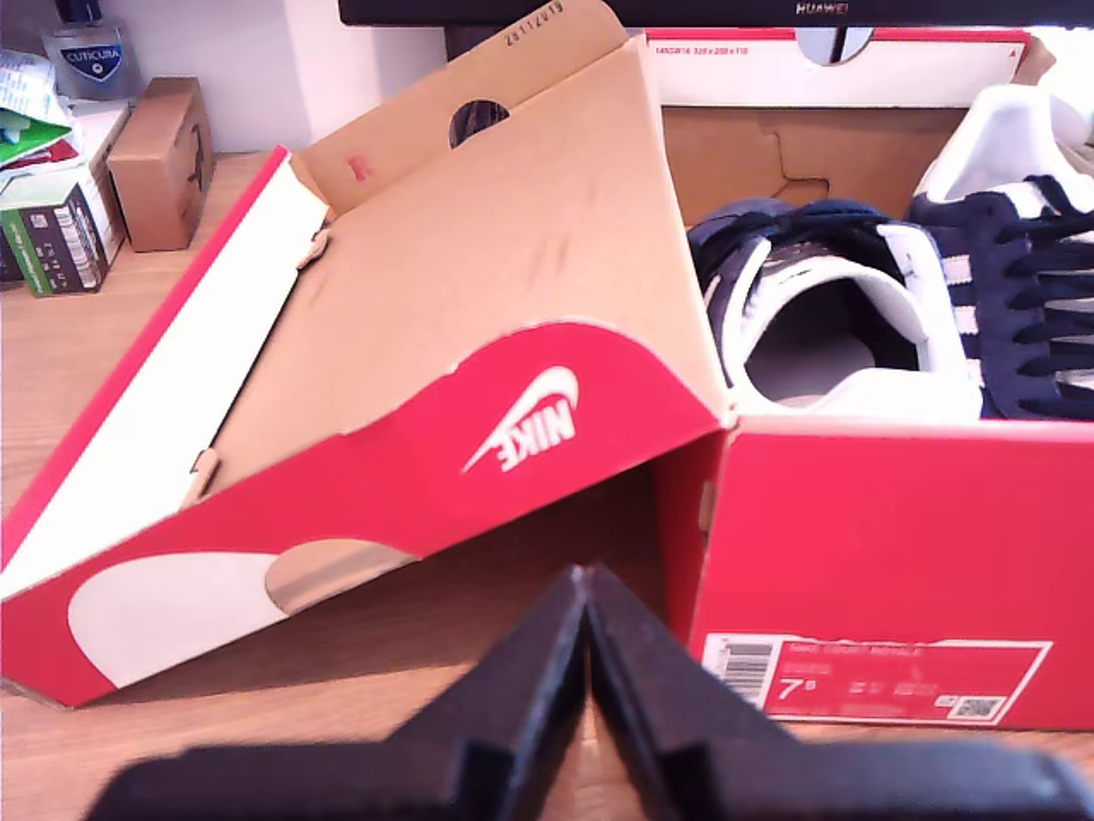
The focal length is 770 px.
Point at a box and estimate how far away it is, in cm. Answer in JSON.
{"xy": [161, 158], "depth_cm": 42.3}
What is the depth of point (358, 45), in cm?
54.5
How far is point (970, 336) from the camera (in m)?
0.298
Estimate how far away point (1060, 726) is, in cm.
23.0
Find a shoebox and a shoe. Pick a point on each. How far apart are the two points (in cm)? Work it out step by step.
Shoebox: at (351, 394), depth: about 27.3 cm
Shoe: at (1004, 206), depth: about 30.6 cm
Difference in the image plane: about 25.9 cm
Depth difference = 30.6 - 27.3 = 3.3 cm
Distance = sqrt(difference in the image plane^2 + depth difference^2) = sqrt(25.9^2 + 3.3^2) = 26.1 cm
